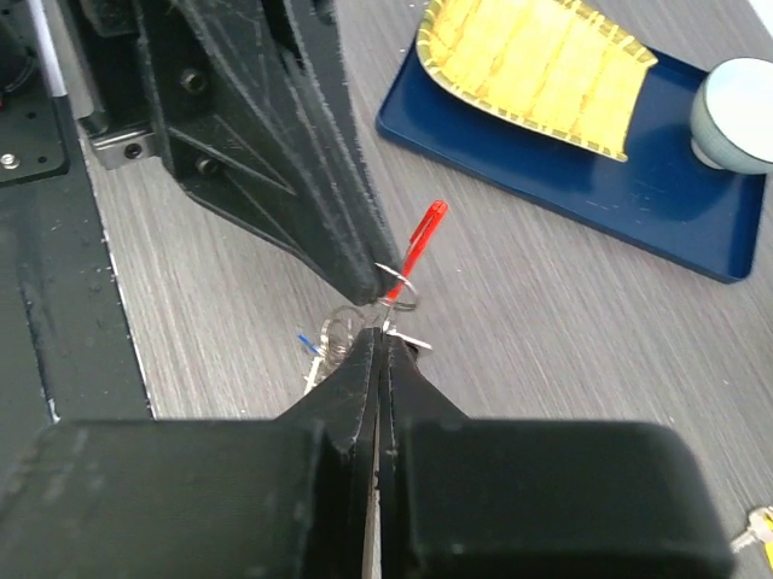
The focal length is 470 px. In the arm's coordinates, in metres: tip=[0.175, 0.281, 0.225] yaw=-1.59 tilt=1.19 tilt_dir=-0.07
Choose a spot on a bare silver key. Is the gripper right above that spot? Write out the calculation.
Bare silver key: at (755, 527)
Going straight down, the gripper lands at: (344, 400)
Offset right in the picture ~ 0.321 m
Offset up in the picture ~ -0.091 m
Picture right, in the arm's axes = (cos(yaw), sin(yaw)) = (cos(-1.59), sin(-1.59)) = (-0.019, -1.000)
Picture up, in the arm's axes = (-sin(yaw), cos(yaw)) = (1.000, -0.019)
Move = offset right * picture right + offset up * picture up = 0.321 * (-0.019, -1.000) + (-0.091) * (1.000, -0.019) = (-0.097, -0.319) m
Target = tip + move = (0.175, 0.281) + (-0.097, -0.319) = (0.078, -0.038) m
Length of the move = sqrt((-0.097)**2 + (-0.319)**2) = 0.333 m
Lined up (within 0.02 m)? 0.333 >= 0.02, so no
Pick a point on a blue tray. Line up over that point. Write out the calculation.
Blue tray: at (661, 202)
Going straight down, the gripper lands at: (344, 400)
Offset right in the picture ~ 0.285 m
Offset up in the picture ~ 0.182 m
Picture right, in the arm's axes = (cos(yaw), sin(yaw)) = (cos(-1.59), sin(-1.59)) = (-0.019, -1.000)
Picture up, in the arm's axes = (-sin(yaw), cos(yaw)) = (1.000, -0.019)
Move = offset right * picture right + offset up * picture up = 0.285 * (-0.019, -1.000) + 0.182 * (1.000, -0.019) = (0.177, -0.288) m
Target = tip + move = (0.175, 0.281) + (0.177, -0.288) = (0.352, -0.007) m
Length of the move = sqrt(0.177**2 + (-0.288)**2) = 0.338 m
Already lined up (within 0.02 m)? 0.338 >= 0.02, so no
